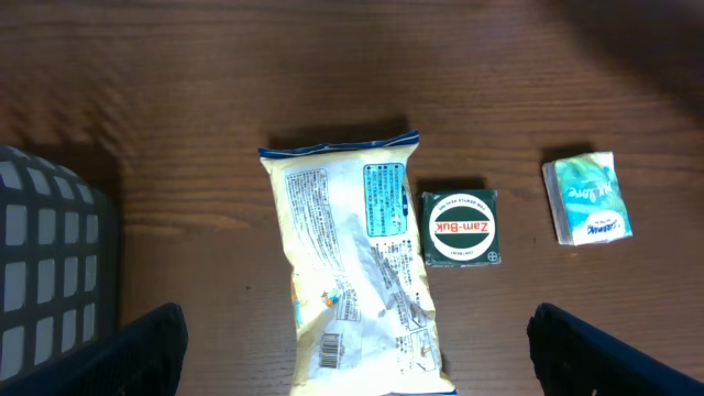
[request] Who's farther from the camera here, the green Zam-Buk box or the grey basket?
[reply] The farther one is the green Zam-Buk box.
[request] What distance separates the green Zam-Buk box located at (460, 229) from the grey basket located at (59, 234)?
[reply] 29.1 cm or so.
[request] Is the green Zam-Buk box's width bigger than 10 cm? Answer yes or no.
[reply] No.
